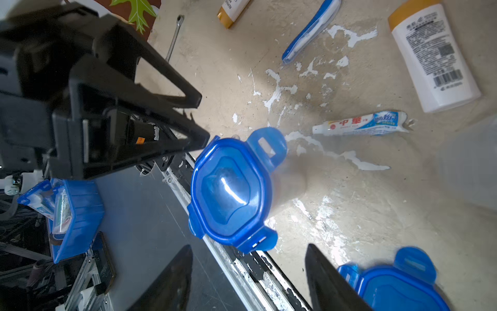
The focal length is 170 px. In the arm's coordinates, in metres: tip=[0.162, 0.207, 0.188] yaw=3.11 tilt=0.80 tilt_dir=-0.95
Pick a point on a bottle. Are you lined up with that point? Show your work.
Bottle: at (446, 86)
Going straight down, the gripper lands at: (315, 210)
Gap right in the picture ≈ 0.132 m
Gap up in the picture ≈ 0.124 m
Picture right, in the arm's axes = (cos(yaw), sin(yaw)) = (cos(3.11), sin(3.11)) = (-1.000, 0.032)
Picture up, in the arm's axes = (-sin(yaw), cos(yaw)) = (-0.032, -1.000)
Move = gap right × picture right + gap up × picture up = 0.132 × (-1.000, 0.032) + 0.124 × (-0.032, -1.000) = (-0.136, -0.120) m
Target = tip + move = (0.162, 0.207) + (-0.136, -0.120) = (0.026, 0.087) m
Length of the move = √((-0.136)² + (-0.120)²) = 0.181 m
Lined up (within 0.02 m)? 0.181 ≥ 0.02, so no
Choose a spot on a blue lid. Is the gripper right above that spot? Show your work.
Blue lid: at (232, 189)
Going straight down, the gripper lands at: (315, 210)
Gap right in the picture ≈ -0.037 m
Gap up in the picture ≈ 0.031 m
Picture right, in the arm's axes = (cos(yaw), sin(yaw)) = (cos(3.11), sin(3.11)) = (-1.000, 0.032)
Picture up, in the arm's axes = (-sin(yaw), cos(yaw)) = (-0.032, -1.000)
Move = gap right × picture right + gap up × picture up = -0.037 × (-1.000, 0.032) + 0.031 × (-0.032, -1.000) = (0.036, -0.032) m
Target = tip + move = (0.162, 0.207) + (0.036, -0.032) = (0.198, 0.175) m
Length of the move = √(0.036² + (-0.032)²) = 0.048 m
Lined up (within 0.02 m)? 0.048 ≥ 0.02, so no
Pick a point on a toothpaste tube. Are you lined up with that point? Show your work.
Toothpaste tube: at (380, 123)
Going straight down, the gripper lands at: (315, 210)
Gap right in the picture ≈ 0.081 m
Gap up in the picture ≈ 0.103 m
Picture right, in the arm's axes = (cos(yaw), sin(yaw)) = (cos(3.11), sin(3.11)) = (-1.000, 0.032)
Picture up, in the arm's axes = (-sin(yaw), cos(yaw)) = (-0.032, -1.000)
Move = gap right × picture right + gap up × picture up = 0.081 × (-1.000, 0.032) + 0.103 × (-0.032, -1.000) = (-0.084, -0.100) m
Target = tip + move = (0.162, 0.207) + (-0.084, -0.100) = (0.078, 0.107) m
Length of the move = √((-0.084)² + (-0.100)²) = 0.131 m
Lined up (within 0.02 m)? 0.131 ≥ 0.02, so no
